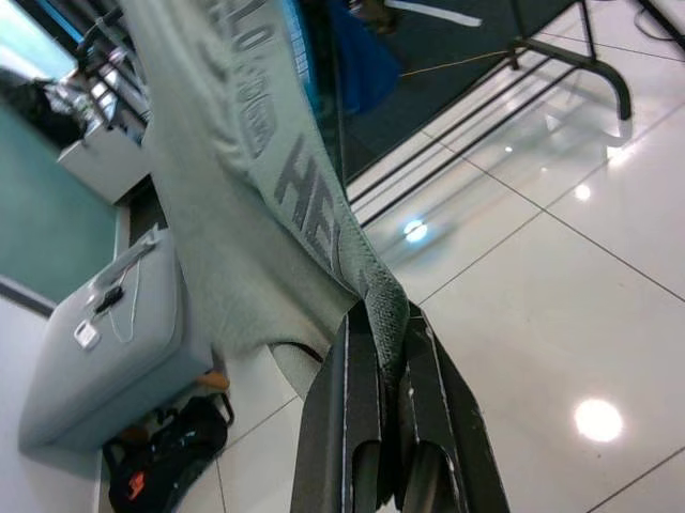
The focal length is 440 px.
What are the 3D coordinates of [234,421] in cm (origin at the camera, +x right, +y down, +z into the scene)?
(-29.6, 44.6, 115.9)

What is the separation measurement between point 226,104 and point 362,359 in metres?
0.114

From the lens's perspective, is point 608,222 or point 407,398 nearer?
point 407,398

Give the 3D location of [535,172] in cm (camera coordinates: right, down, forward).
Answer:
(49.6, -21.5, 113.1)

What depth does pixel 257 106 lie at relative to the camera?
0.457 feet

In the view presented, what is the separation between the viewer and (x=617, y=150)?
3.435ft

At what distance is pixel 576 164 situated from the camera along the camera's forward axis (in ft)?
3.558

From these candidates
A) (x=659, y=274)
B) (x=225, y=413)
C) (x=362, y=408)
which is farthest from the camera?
(x=225, y=413)

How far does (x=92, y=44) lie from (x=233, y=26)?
0.936 m

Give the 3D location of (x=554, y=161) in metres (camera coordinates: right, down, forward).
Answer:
(0.543, -0.242, 1.122)

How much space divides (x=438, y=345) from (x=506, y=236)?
3.472 feet

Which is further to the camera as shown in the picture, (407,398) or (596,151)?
(596,151)

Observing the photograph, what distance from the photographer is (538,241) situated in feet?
3.326

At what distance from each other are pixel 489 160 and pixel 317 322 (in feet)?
4.055

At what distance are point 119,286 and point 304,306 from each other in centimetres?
123.7

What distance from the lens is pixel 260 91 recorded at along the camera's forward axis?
138 mm

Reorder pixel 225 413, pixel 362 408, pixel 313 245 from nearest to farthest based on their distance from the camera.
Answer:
pixel 362 408 < pixel 313 245 < pixel 225 413

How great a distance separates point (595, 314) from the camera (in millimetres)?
860

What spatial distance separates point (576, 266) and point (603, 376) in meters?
0.245

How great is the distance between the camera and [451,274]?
3.564ft

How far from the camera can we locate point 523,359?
34.54 inches

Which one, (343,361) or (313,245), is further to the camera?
(313,245)

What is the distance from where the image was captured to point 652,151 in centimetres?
99.7
